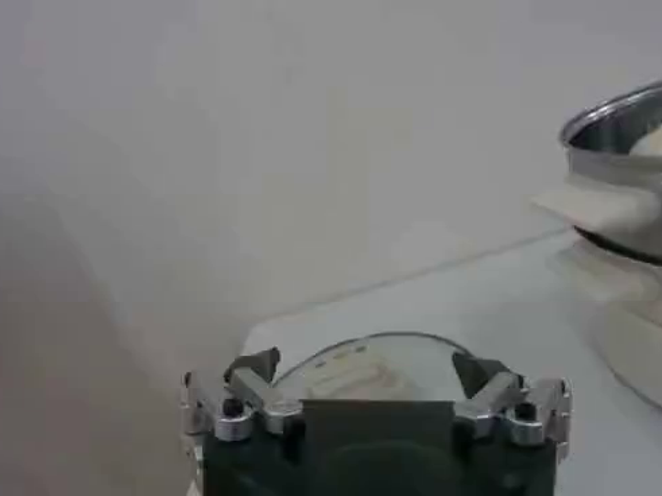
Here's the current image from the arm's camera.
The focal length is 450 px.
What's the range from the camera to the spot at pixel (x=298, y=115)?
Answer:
63.5 cm
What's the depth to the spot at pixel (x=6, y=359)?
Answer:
79.8 cm
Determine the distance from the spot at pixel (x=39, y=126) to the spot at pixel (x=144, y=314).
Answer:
32.6 cm
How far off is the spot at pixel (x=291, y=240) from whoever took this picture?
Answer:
70.7 cm
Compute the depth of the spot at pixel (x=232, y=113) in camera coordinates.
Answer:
63.6 cm
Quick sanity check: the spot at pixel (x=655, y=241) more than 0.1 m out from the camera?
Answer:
Yes
